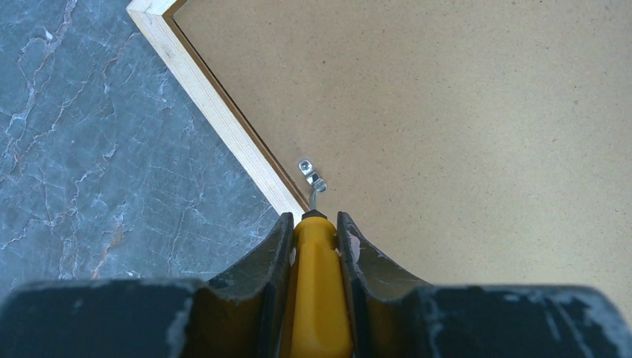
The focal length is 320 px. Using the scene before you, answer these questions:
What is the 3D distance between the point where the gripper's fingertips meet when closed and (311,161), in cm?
5.4

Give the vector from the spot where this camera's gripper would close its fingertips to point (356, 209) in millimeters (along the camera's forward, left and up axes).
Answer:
(51, -24, 0)

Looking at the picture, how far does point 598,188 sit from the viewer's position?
17.6 centimetres

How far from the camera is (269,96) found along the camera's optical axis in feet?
0.608

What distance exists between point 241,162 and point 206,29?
7.6 cm

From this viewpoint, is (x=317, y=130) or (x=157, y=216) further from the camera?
(x=157, y=216)

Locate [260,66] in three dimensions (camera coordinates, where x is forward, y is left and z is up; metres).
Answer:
(0.181, 0.034, 0.064)

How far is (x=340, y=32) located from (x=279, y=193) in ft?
0.317

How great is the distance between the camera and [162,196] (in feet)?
0.741

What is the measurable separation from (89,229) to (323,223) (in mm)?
215

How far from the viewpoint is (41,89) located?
0.693 feet

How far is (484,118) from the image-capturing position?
173 millimetres

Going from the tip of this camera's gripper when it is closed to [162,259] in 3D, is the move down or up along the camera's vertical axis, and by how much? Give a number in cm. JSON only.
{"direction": "down", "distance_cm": 4.1}

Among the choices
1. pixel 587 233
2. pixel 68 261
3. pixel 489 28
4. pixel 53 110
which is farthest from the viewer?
pixel 68 261

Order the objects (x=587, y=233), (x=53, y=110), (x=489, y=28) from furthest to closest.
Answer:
(x=53, y=110), (x=587, y=233), (x=489, y=28)

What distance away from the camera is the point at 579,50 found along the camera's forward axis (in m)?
0.157

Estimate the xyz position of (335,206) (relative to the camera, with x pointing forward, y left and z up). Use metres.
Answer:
(0.201, -0.009, -0.016)

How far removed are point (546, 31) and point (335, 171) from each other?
128 millimetres

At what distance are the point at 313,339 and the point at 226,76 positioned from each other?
6.36 inches

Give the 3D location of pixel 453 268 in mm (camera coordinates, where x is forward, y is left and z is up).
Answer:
(203, -84, -56)

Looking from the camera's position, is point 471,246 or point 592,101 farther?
point 471,246

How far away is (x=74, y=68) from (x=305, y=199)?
0.558 feet

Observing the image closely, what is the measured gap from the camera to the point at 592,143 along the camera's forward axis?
17.0cm

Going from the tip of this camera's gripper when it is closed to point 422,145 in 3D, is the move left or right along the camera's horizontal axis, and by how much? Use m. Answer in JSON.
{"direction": "right", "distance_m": 0.060}

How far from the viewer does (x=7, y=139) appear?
0.227 m

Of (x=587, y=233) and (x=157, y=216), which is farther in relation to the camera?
(x=157, y=216)

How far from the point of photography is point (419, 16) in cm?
16.2
